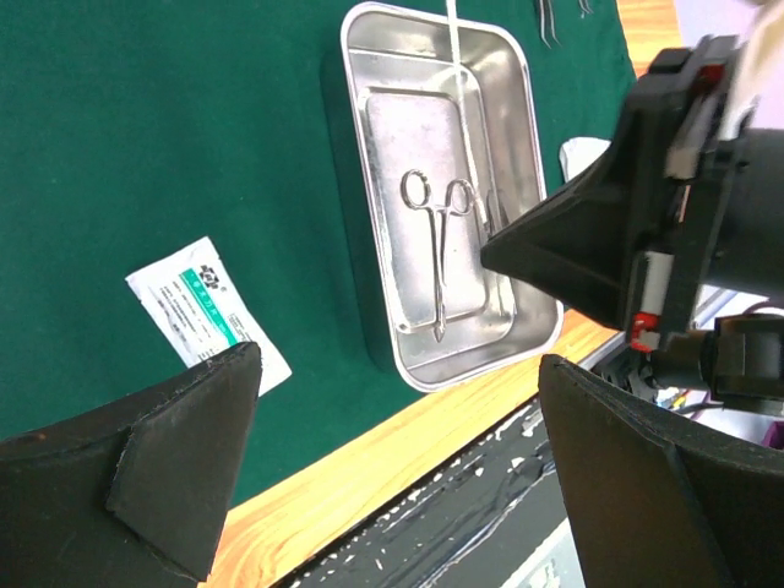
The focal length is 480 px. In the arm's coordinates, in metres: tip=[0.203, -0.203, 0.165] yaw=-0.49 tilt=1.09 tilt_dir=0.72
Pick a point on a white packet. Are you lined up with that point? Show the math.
White packet: at (186, 290)
Going straight down, the gripper lands at: (250, 350)
Error right in the picture: about -0.038 m
Error up in the picture: about 0.031 m
Picture right, in the arm's axes = (cos(yaw), sin(yaw)) = (cos(-0.49), sin(-0.49)) = (0.882, -0.471)
Picture up, in the arm's axes = (-sin(yaw), cos(yaw)) = (0.471, 0.882)
Move = error right * picture right + error up * picture up = -0.038 * (0.882, -0.471) + 0.031 * (0.471, 0.882) = (-0.019, 0.045) m
New position = tip + move = (0.203, -0.203) + (-0.019, 0.045) = (0.184, -0.158) m
Distance to move = sqrt((-0.019)^2 + 0.045^2) = 0.049 m
Lined up (within 0.02 m)? 0.049 >= 0.02, so no
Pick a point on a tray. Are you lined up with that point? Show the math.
Tray: at (502, 321)
Going straight down, the gripper lands at: (250, 350)
Error right in the picture: about 0.201 m
Error up in the picture: about 0.028 m
Picture right, in the arm's axes = (cos(yaw), sin(yaw)) = (cos(-0.49), sin(-0.49)) = (0.882, -0.471)
Picture up, in the arm's axes = (-sin(yaw), cos(yaw)) = (0.471, 0.882)
Move = error right * picture right + error up * picture up = 0.201 * (0.882, -0.471) + 0.028 * (0.471, 0.882) = (0.190, -0.070) m
New position = tip + move = (0.203, -0.203) + (0.190, -0.070) = (0.393, -0.273) m
Distance to move = sqrt(0.190^2 + (-0.070)^2) = 0.202 m
Lined up (within 0.02 m)? 0.202 >= 0.02, so no
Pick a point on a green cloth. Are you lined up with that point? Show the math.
Green cloth: at (164, 123)
Going straight down, the gripper lands at: (250, 350)
Error right in the picture: about -0.056 m
Error up in the picture: about 0.120 m
Picture right, in the arm's axes = (cos(yaw), sin(yaw)) = (cos(-0.49), sin(-0.49)) = (0.882, -0.471)
Picture up, in the arm's axes = (-sin(yaw), cos(yaw)) = (0.471, 0.882)
Move = error right * picture right + error up * picture up = -0.056 * (0.882, -0.471) + 0.120 * (0.471, 0.882) = (0.007, 0.132) m
New position = tip + move = (0.203, -0.203) + (0.007, 0.132) = (0.210, -0.071) m
Distance to move = sqrt(0.007^2 + 0.132^2) = 0.132 m
Lined up (within 0.02 m)? 0.132 >= 0.02, so no
